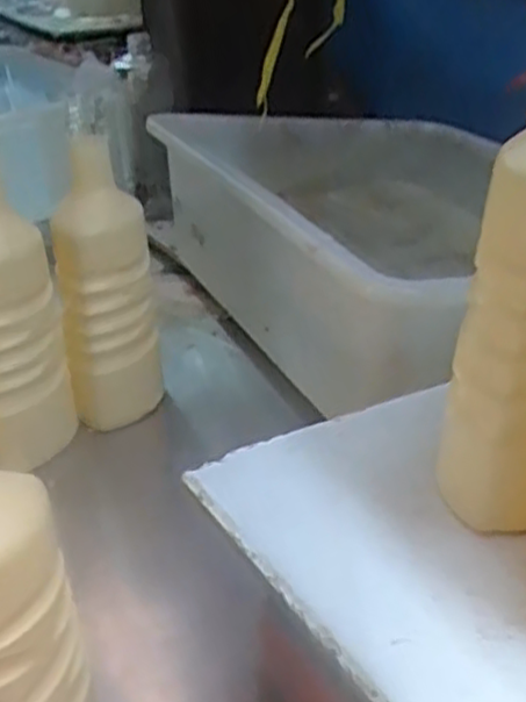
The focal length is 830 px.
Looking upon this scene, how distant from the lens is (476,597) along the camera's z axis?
362 mm

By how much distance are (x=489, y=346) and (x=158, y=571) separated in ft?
0.97

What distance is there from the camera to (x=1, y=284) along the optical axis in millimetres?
556

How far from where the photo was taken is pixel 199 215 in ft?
2.92

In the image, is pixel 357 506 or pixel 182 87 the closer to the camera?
pixel 357 506

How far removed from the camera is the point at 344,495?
1.403ft

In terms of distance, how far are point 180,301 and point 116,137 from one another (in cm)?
31.1

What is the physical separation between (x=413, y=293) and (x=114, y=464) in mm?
299

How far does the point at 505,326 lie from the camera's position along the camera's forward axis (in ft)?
1.20

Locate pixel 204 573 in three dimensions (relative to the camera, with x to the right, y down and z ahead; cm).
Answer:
(-4.1, 15.6, 56.9)

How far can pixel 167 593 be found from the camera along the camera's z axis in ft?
1.79

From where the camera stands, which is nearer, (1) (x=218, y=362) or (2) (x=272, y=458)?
(2) (x=272, y=458)

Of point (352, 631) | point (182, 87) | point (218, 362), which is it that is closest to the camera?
point (352, 631)

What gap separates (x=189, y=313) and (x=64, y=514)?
12.51 inches

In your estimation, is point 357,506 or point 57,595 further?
point 357,506

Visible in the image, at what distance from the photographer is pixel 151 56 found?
96.6 centimetres

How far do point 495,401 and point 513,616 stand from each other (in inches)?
3.76

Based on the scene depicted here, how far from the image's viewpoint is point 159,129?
84.6cm

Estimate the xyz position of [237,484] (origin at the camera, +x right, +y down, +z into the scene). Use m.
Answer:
(-0.014, 0.073, 0.447)

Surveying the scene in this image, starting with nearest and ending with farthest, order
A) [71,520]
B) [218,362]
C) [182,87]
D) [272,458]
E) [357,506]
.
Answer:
1. [357,506]
2. [272,458]
3. [71,520]
4. [218,362]
5. [182,87]

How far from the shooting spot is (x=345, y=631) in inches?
13.59

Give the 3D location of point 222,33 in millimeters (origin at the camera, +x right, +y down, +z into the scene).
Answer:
(-51, -397, 1079)

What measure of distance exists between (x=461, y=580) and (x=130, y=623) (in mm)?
236
